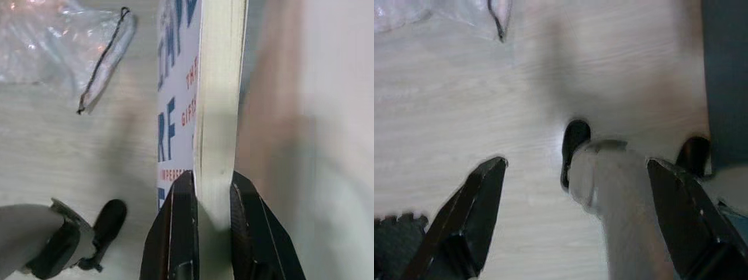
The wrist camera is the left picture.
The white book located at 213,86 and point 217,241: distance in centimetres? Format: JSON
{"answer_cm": 4.9}
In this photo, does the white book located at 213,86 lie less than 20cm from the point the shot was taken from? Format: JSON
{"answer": true}
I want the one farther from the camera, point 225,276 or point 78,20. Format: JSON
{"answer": "point 78,20"}
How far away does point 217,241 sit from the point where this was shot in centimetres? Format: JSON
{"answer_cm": 8.5}
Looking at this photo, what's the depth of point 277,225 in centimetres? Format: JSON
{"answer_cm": 7.3}
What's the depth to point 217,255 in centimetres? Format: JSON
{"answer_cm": 8.5}
